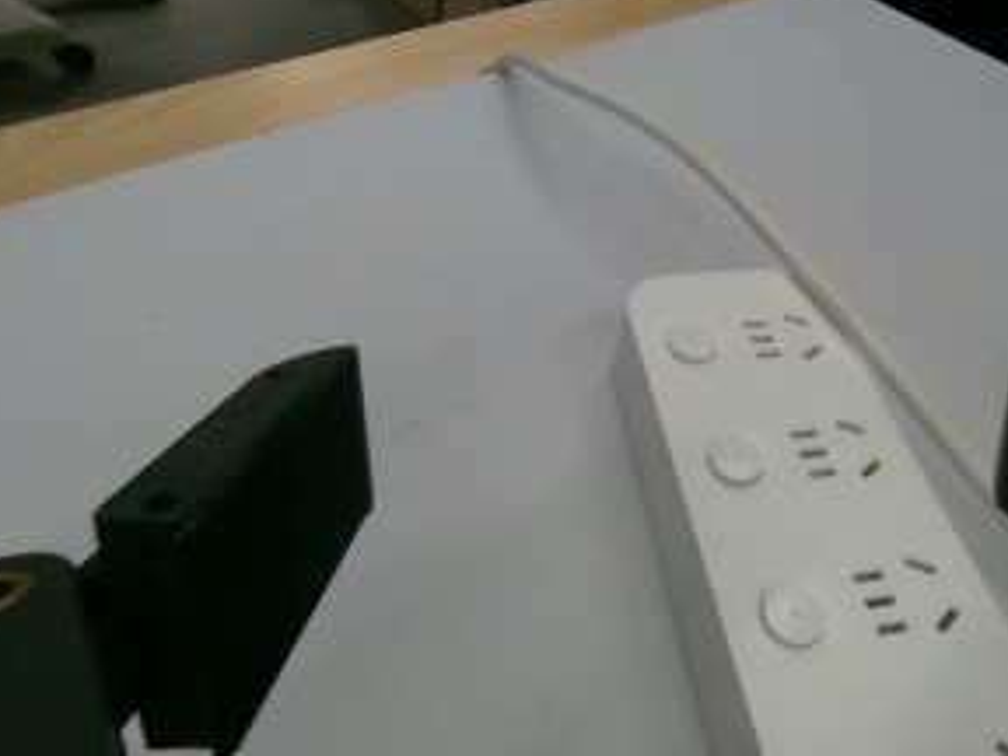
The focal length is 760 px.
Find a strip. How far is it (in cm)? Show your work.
Location: (806, 512)
Endpoints: (677, 618), (926, 483)
Size in pixels = √((926 - 677)² + (618 - 483)²) = 283 px
True size ≈ 7.4 cm
Distance from the camera = focal length · true size / size in pixels = 760 · 7.4 / 283 = 19.9 cm
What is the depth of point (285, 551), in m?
0.078
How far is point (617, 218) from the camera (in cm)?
31.2
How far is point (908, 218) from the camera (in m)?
0.333
